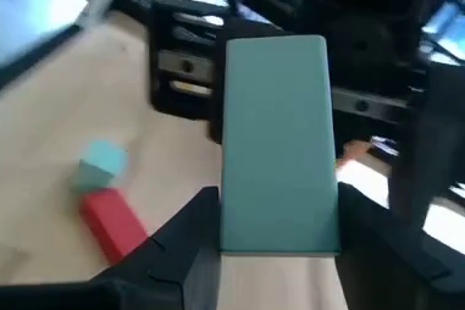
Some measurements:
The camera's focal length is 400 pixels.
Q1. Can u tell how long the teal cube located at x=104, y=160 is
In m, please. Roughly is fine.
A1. 0.04 meters

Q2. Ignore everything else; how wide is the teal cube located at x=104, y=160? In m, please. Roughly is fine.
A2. 0.03 meters

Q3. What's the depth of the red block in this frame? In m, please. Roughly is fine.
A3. 0.28 meters

